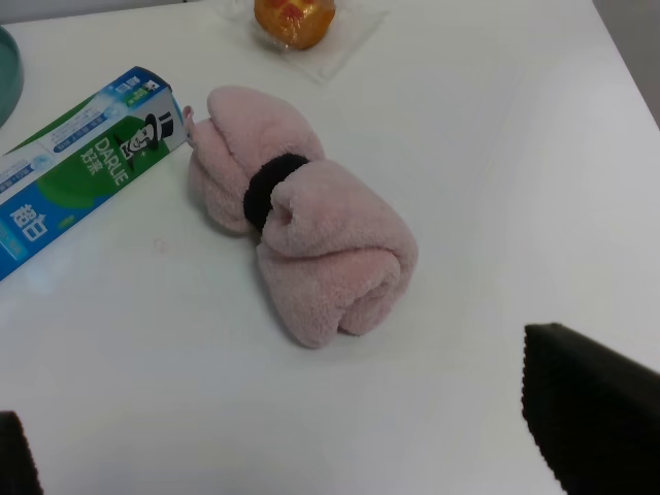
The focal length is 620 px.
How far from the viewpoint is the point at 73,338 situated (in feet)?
1.321

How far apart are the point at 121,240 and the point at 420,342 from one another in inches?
8.78

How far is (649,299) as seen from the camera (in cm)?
41.0

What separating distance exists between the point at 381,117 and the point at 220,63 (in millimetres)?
150

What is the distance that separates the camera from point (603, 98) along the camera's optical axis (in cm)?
52.3

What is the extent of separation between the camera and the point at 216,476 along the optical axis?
35.0 centimetres

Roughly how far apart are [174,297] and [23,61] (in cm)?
29.0

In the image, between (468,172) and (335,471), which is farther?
(468,172)

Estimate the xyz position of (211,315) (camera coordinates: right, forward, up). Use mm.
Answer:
(-77, 410, -42)

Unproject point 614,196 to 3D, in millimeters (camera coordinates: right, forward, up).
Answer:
(210, 461, 40)

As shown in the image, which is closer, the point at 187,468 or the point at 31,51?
the point at 187,468

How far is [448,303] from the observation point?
1.360 ft

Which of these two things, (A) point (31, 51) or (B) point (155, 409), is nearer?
(B) point (155, 409)

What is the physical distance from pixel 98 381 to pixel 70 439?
37 mm

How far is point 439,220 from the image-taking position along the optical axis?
18.01 inches

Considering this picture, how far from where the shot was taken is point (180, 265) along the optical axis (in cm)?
43.3

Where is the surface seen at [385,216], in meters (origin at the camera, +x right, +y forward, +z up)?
(0.034, 0.369, 0.021)

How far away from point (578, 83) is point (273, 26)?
10.34 inches

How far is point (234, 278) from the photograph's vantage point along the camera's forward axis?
1.399 feet

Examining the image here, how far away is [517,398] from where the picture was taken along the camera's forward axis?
37.4 cm

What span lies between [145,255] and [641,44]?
0.489 metres
